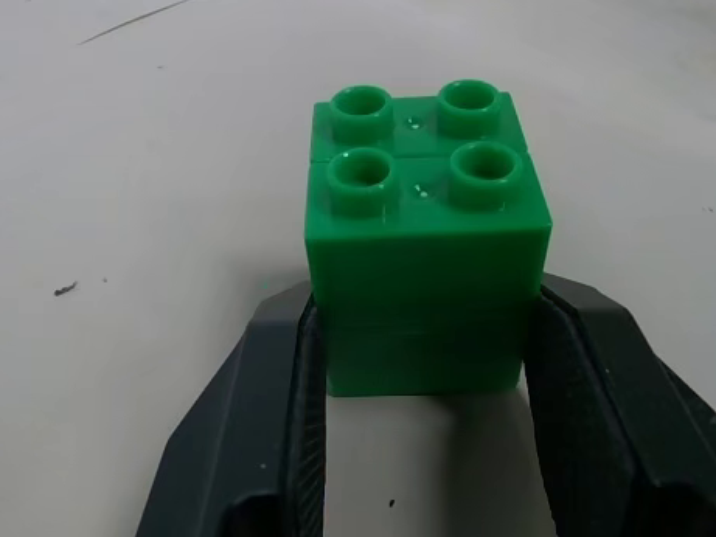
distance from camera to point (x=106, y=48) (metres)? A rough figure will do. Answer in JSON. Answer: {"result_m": 0.21}
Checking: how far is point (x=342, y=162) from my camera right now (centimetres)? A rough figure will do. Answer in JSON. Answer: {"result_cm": 9}
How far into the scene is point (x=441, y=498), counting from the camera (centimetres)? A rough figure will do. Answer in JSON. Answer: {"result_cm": 9}
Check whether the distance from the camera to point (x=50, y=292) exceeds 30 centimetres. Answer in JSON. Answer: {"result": false}
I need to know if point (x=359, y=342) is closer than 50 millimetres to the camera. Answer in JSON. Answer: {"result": false}
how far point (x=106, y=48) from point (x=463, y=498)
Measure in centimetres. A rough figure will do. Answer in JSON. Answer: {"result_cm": 19}
